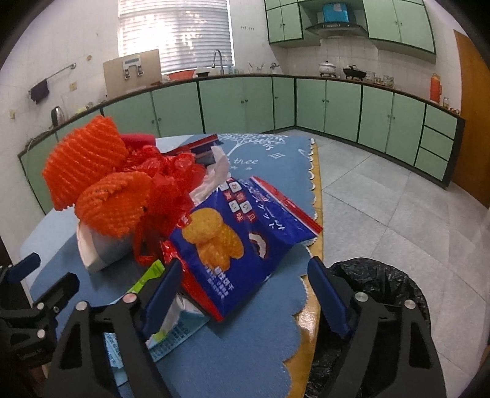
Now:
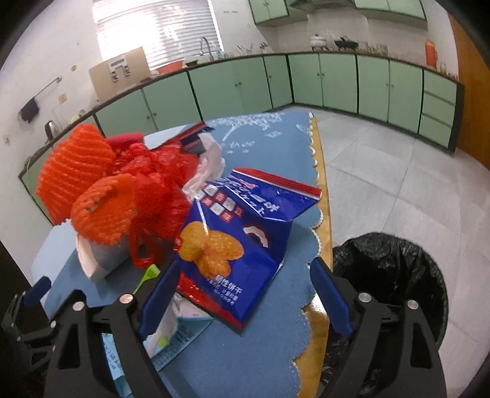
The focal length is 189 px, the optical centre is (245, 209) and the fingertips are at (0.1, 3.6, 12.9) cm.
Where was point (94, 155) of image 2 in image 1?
[109, 148]
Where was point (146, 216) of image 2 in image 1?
[155, 215]
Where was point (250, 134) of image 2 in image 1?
[253, 152]
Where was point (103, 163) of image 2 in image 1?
[116, 158]
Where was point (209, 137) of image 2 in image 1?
[220, 150]
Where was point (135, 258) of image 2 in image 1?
[137, 254]
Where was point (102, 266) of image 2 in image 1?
[101, 258]
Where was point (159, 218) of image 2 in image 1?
[166, 219]
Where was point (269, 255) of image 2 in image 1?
[262, 265]
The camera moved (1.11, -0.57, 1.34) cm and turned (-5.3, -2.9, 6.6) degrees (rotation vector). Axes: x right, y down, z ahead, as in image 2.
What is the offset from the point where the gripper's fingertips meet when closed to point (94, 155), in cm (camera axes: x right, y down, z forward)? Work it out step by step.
In image 1: (109, 148)
Lens distortion: too large to triangulate
Depth ≈ 15.7 cm
Right of the camera ≈ -17.3 cm
Down from the camera ≈ -6.2 cm
Offset = (right, down, depth) - fingertips = (-17.3, -6.2, 15.7) - (0.1, 3.6, 12.9) = (-17.4, -9.8, 2.8) cm
If I closed now, would that point be between the fingertips? no
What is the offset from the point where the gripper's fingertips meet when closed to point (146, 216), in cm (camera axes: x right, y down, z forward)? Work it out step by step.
In image 1: (155, 215)
Lens distortion: too large to triangulate
Depth ≈ 13.8 cm
Right of the camera ≈ -8.1 cm
Down from the camera ≈ 0.6 cm
Offset = (right, down, depth) - fingertips = (-8.1, 0.6, 13.8) - (0.1, 3.6, 12.9) = (-8.2, -3.0, 0.9) cm
If I closed now, would that point be between the fingertips? no
